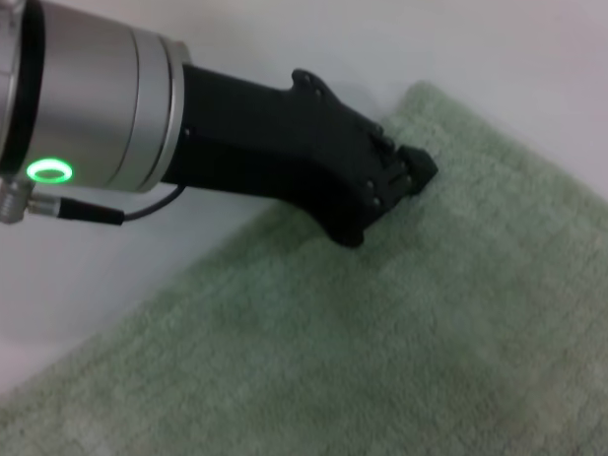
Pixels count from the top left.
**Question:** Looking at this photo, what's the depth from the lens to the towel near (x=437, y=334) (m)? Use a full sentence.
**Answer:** The towel near (x=437, y=334) has a depth from the camera of 0.257 meters.

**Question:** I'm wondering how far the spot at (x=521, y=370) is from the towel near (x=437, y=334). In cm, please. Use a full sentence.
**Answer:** distance from the towel near (x=437, y=334) to the spot at (x=521, y=370) is roughly 3.7 centimeters

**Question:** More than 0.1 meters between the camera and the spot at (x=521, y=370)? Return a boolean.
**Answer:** True

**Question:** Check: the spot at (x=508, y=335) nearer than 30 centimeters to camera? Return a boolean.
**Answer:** True

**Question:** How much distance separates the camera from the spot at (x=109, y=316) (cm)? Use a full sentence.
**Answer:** The range from the camera to the spot at (x=109, y=316) is 27.4 centimeters.

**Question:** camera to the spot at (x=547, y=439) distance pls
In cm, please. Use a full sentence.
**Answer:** The camera is separated from the spot at (x=547, y=439) by 23.3 centimeters.

